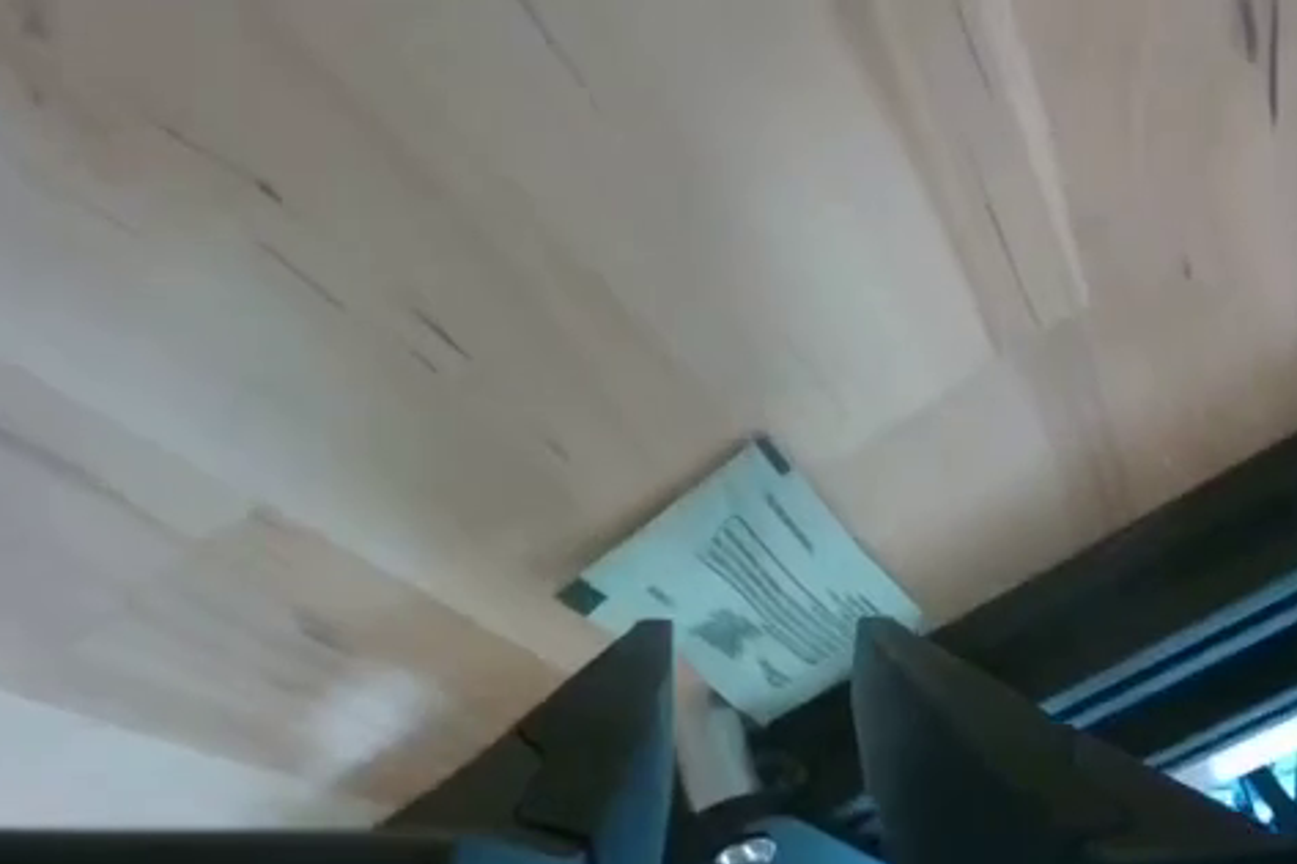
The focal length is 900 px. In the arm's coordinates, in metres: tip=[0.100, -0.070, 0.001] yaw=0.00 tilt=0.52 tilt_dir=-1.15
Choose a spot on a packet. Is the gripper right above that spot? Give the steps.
Packet: at (758, 560)
Spot straight below the gripper: (731, 543)
Gap right in the image ≈ 0.004 m
Gap up in the image ≈ -0.005 m
Image right, in the arm's axes = (cos(yaw), sin(yaw)) = (cos(0.00), sin(0.00)) = (1.000, 0.000)
Image up, in the arm's axes = (-sin(yaw), cos(yaw)) = (0.000, 1.000)
Move = gap right * image right + gap up * image up = 0.004 * (1.000, 0.000) + (-0.005) * (0.000, 1.000) = (0.004, -0.005) m
Target = tip + move = (0.100, -0.070) + (0.004, -0.005) = (0.104, -0.075) m
Distance to move = sqrt(0.004^2 + (-0.005)^2) = 0.006 m
Lined up (within 0.02 m)? 0.006 < 0.02, so yes
